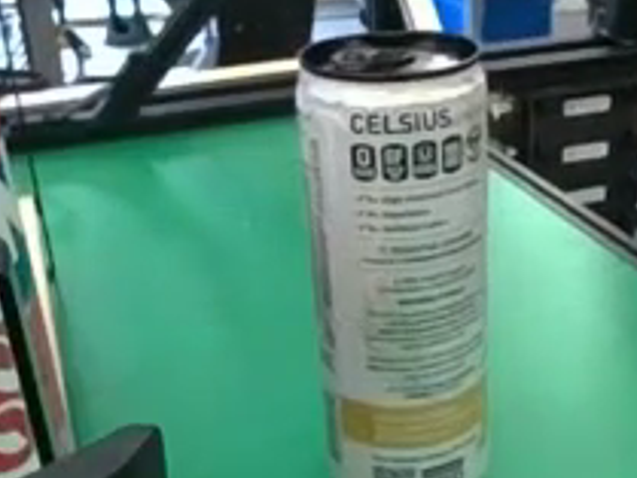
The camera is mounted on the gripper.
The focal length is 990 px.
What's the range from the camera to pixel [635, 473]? 36.0 centimeters
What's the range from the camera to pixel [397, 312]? 31.3 centimeters
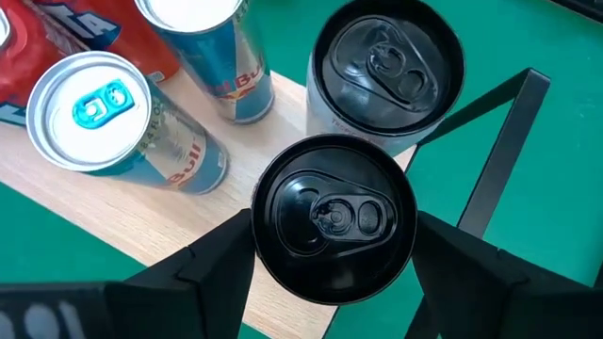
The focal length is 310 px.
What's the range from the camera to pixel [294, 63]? 31.6 centimeters
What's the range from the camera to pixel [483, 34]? 31.8 centimeters
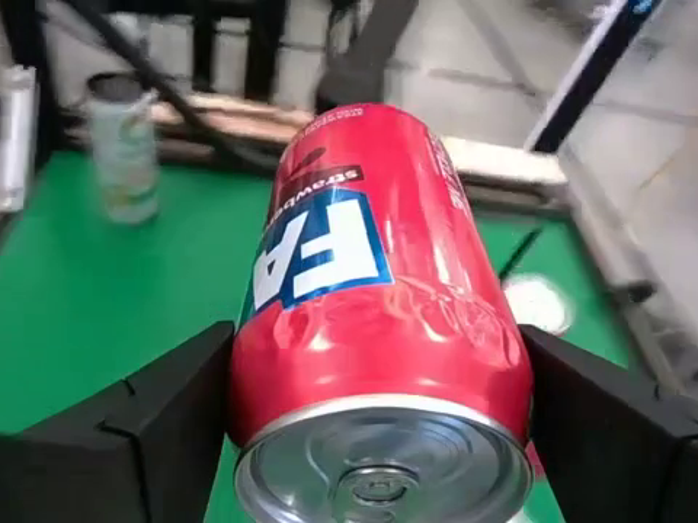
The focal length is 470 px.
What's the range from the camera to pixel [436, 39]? 331.4 centimeters
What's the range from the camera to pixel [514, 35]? 374.3 centimeters
